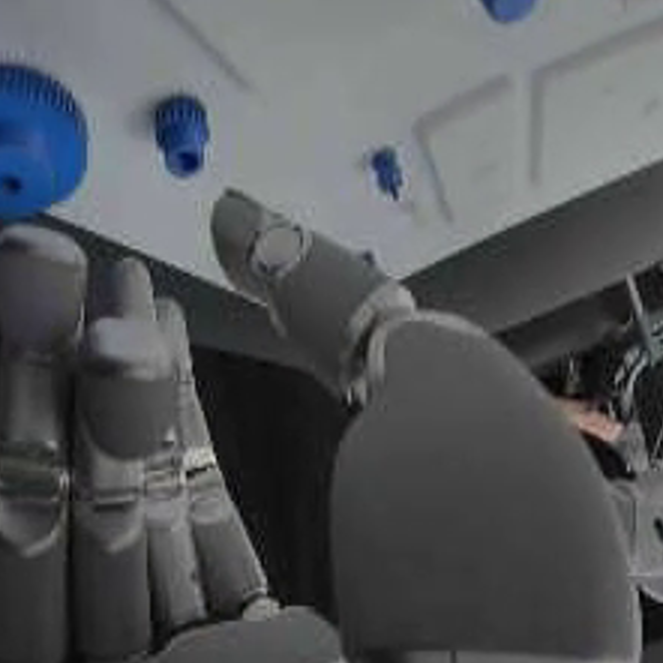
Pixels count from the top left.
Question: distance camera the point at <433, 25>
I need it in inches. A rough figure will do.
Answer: The camera is 6in from the point at <433, 25>.

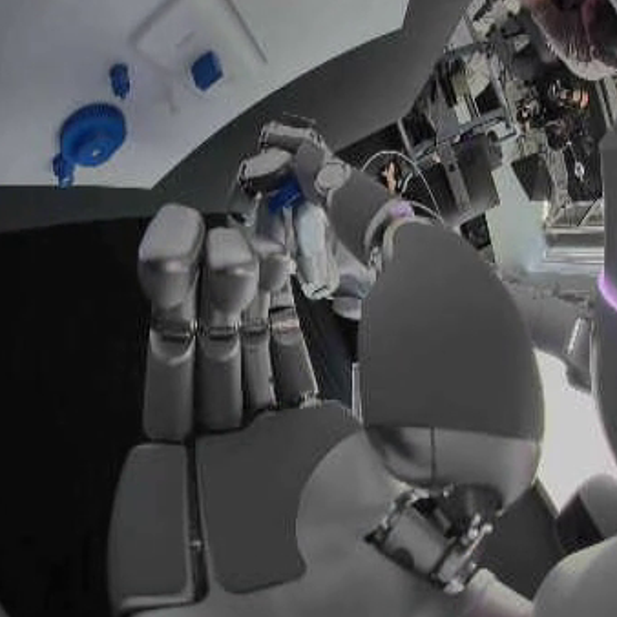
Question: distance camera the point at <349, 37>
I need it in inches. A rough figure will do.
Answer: The camera is 8in from the point at <349, 37>.

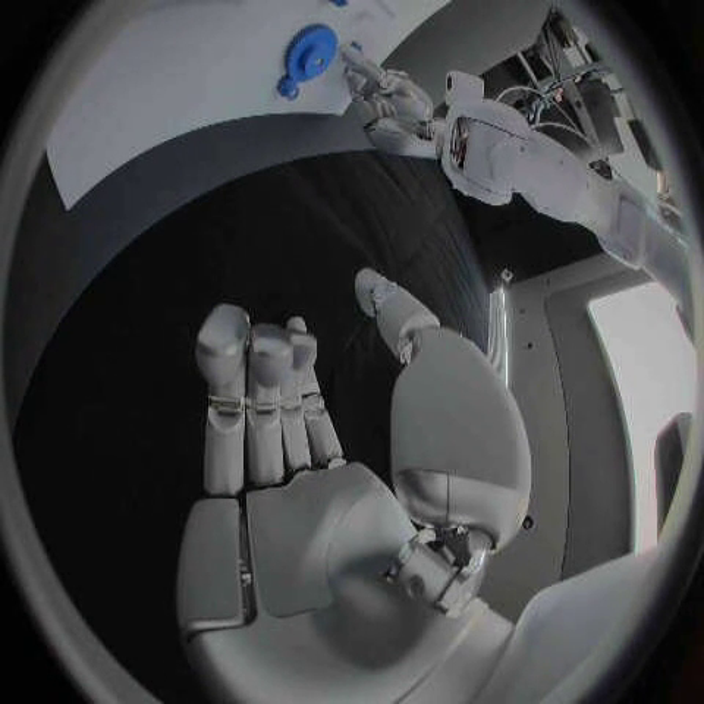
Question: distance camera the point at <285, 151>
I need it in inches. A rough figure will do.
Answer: The camera is 11in from the point at <285, 151>.

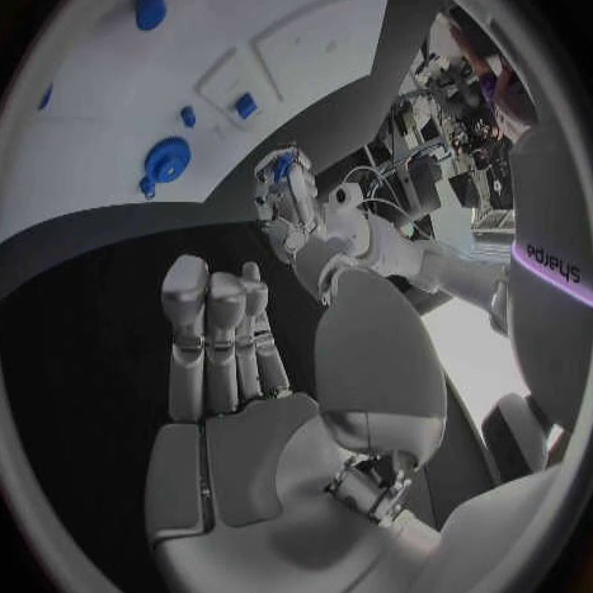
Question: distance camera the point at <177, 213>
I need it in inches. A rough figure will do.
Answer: The camera is 12in from the point at <177, 213>.

